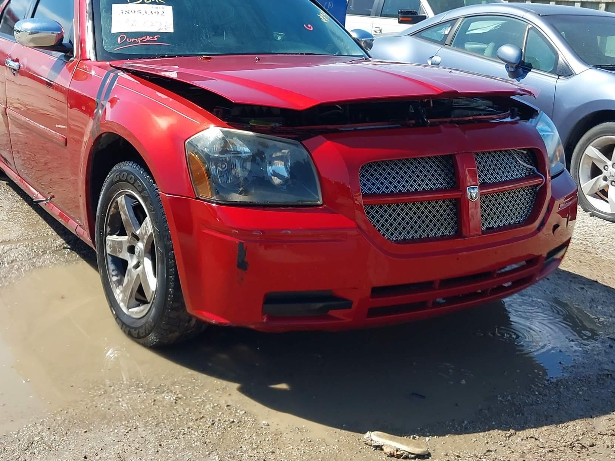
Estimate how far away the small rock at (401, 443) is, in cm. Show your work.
Opposite edges: (364, 438), (429, 454)
Physical span ~ 22.8 cm
Apparent span = sqrt((429 - 364)**2 + (454 - 438)**2) = 67 px
Focal length ~ 750 px
Distance = focal length * physical span / apparent span = 750 * 22.8 / 67 = 255.2 cm
